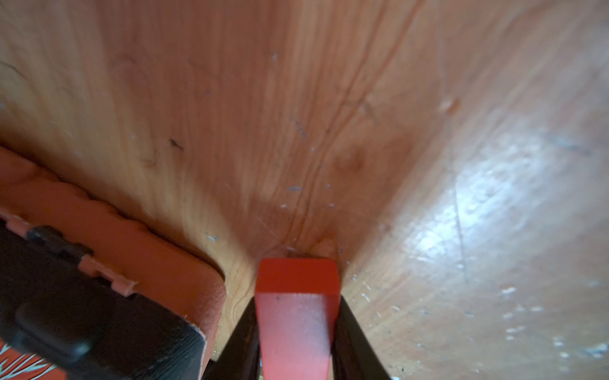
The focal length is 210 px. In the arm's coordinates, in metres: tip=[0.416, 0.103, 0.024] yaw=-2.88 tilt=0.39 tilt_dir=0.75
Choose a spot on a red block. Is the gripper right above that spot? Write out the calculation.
Red block: pixel (297, 284)
Spot straight below the gripper: (299, 307)
Offset right in the picture ≈ 0.001 m
Offset up in the picture ≈ 0.027 m
Picture right, in the arm's axes = (cos(yaw), sin(yaw)) = (cos(-2.88), sin(-2.88)) = (-0.966, -0.259)
Picture up, in the arm's axes = (-sin(yaw), cos(yaw)) = (0.259, -0.966)
Move = offset right · picture right + offset up · picture up = 0.001 · (-0.966, -0.259) + 0.027 · (0.259, -0.966) = (0.006, -0.026) m
New position = tip + move = (0.416, 0.103) + (0.006, -0.026) = (0.422, 0.077) m
Length of the move = √(0.006² + (-0.026)²) = 0.027 m
Lined up (within 0.02 m)? 0.027 ≥ 0.02, so no
